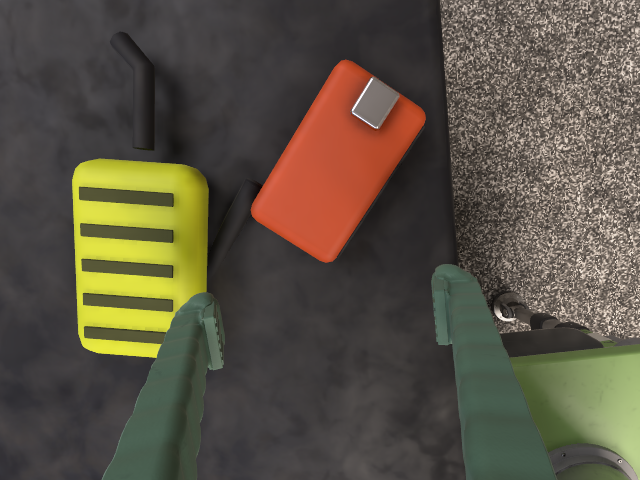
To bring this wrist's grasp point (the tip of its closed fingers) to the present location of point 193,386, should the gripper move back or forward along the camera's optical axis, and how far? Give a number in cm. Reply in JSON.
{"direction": "back", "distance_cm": 9.2}

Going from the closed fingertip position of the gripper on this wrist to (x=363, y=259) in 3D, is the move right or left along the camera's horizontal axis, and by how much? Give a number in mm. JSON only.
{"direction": "right", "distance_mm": 34}

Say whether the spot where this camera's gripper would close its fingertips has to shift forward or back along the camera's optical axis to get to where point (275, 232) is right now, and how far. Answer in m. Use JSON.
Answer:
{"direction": "forward", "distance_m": 0.035}

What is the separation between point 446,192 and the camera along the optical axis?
0.286 meters

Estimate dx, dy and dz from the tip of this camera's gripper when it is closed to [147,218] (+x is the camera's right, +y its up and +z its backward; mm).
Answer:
(-133, 62, -19)

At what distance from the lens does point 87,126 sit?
11.15 inches

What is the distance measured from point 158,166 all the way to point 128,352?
0.150 metres

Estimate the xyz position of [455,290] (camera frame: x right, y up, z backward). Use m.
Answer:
(0.076, -0.028, -0.188)

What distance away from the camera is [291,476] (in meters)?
0.328

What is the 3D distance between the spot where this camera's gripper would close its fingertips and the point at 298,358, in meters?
0.106

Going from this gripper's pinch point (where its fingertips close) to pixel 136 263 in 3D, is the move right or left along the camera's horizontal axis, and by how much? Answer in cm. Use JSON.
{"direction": "left", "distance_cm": 14.3}

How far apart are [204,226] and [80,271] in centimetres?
9.9

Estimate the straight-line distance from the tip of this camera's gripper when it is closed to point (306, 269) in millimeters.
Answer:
73

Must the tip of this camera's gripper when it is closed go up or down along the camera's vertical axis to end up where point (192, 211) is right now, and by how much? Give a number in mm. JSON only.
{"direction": "up", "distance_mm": 67}

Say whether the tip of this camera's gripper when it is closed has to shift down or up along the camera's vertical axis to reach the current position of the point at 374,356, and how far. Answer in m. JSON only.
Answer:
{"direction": "down", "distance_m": 0.062}

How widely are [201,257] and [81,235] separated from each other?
0.285 ft

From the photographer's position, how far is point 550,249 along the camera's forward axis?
3.376ft

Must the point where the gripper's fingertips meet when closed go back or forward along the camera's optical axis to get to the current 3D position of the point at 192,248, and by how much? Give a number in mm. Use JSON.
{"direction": "forward", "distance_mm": 29}

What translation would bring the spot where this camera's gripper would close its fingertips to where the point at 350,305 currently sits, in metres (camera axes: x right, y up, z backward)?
(0.023, -0.013, -0.072)

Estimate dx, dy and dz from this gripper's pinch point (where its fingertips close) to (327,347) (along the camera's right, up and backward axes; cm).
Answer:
(0.3, -5.3, -7.8)
